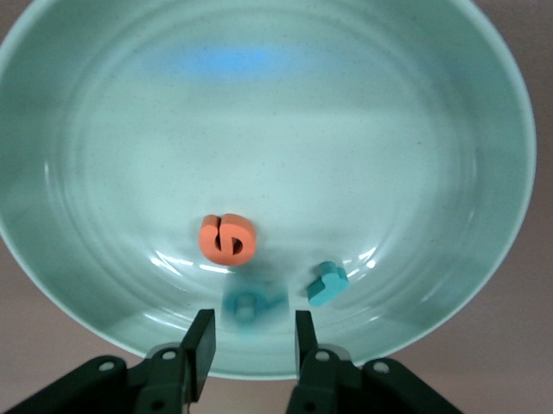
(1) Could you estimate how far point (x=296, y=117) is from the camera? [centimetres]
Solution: 12.5 cm
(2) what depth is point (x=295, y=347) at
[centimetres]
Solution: 14.4 cm
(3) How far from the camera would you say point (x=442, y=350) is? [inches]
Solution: 8.5 in
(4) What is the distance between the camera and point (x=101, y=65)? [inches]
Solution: 4.3 in
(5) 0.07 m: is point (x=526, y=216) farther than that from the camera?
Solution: Yes
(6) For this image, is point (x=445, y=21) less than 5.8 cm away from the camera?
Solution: No
